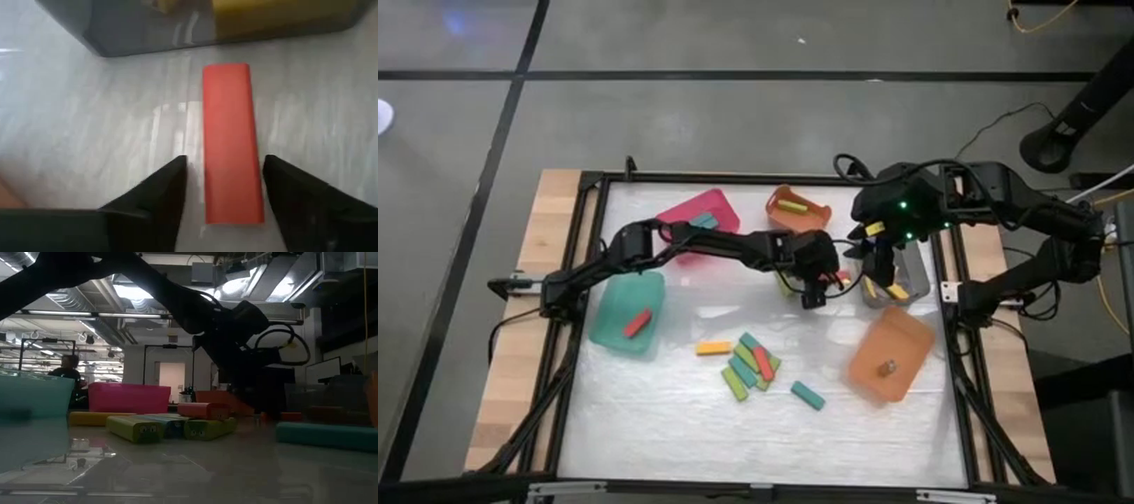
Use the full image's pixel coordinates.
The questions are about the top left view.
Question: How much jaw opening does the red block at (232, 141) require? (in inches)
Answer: Maybe 0.9 in.

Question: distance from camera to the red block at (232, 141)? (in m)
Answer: 0.096 m or so.

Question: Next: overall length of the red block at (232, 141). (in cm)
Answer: I'd guess 7.0 cm.

